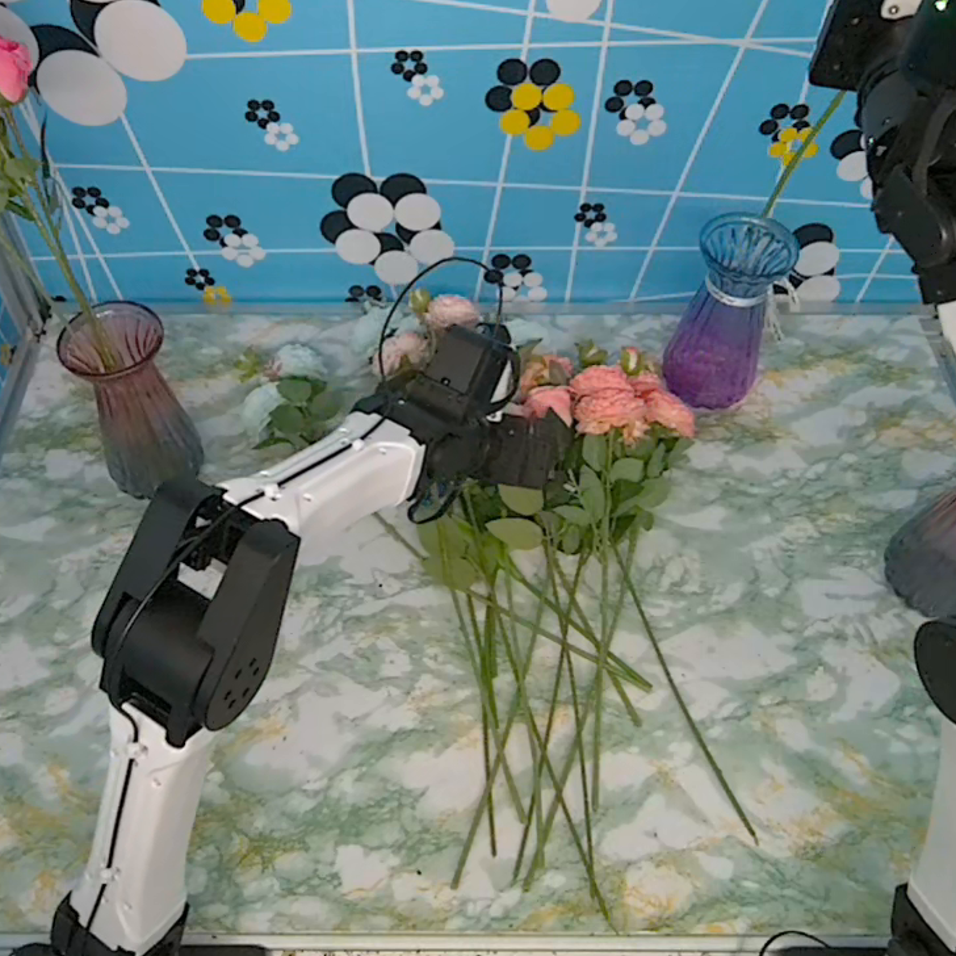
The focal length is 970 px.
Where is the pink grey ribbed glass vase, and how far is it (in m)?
(154, 452), 0.992 m
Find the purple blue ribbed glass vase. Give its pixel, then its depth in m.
(718, 327), 1.035 m
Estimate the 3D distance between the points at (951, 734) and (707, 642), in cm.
36.9
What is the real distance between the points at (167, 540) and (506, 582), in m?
0.479
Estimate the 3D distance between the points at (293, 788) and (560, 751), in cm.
24.2
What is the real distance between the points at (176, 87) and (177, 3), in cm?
9.3
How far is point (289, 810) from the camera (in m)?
0.847
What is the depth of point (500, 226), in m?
1.186
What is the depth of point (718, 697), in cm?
91.4
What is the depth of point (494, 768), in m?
0.860
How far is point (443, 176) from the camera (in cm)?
111.9
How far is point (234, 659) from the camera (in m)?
0.541
